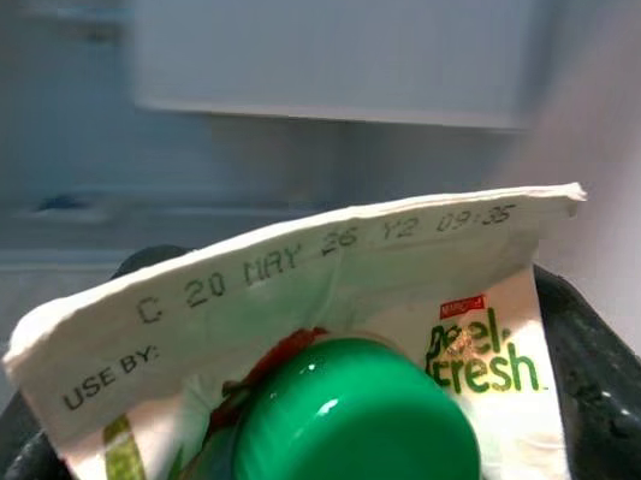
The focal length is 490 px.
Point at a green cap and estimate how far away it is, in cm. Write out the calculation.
Position in the image: (354, 424)
Edges: (239, 424), (469, 424)
Span in pixels = 469 - 239 = 230 px
Actual span ≈ 2.9 cm
Depth = focal length · actual span / span in pixels = 490 · 2.9 / 230 = 6.2 cm
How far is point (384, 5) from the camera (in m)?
0.17
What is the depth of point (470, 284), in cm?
7.0
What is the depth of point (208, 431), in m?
0.06
